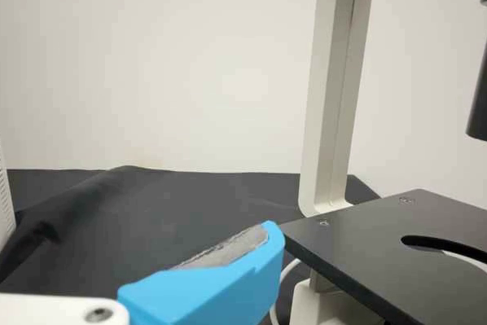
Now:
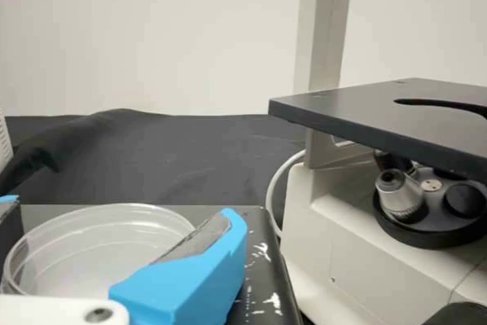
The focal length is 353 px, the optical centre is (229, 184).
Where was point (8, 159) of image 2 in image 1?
[10, 233]
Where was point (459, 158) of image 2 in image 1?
out of view
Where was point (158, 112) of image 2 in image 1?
[163, 169]
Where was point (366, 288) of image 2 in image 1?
out of view
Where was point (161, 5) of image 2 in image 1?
[170, 71]
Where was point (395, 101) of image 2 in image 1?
[402, 240]
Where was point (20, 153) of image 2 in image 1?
[23, 228]
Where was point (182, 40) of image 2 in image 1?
[189, 103]
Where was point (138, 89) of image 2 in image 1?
[144, 147]
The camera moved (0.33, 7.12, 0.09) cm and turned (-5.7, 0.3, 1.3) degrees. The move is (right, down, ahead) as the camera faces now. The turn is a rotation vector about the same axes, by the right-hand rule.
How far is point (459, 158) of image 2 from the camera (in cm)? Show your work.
Match in image 1: out of view, so can't triangulate
Estimated depth ~ 15.9 cm
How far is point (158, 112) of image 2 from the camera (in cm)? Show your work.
Match in image 1: (163, 169)
Lens distortion: small
Corrected for the turn = (163, 169) rotated by (5.7, -0.3, -1.3) degrees = (160, 135)
Shift in y = 135 - 112 = 23 px
Pixels from centre = 135 - 184 = -49 px
Depth = (focal length * move down - pixels from centre * move ahead) / shift = (353 * 7.12 - (-49) * 0.09) / 23 = (2513.36 - (-4.41)) / 23 = 2517.77 / 23 = 109.5 cm
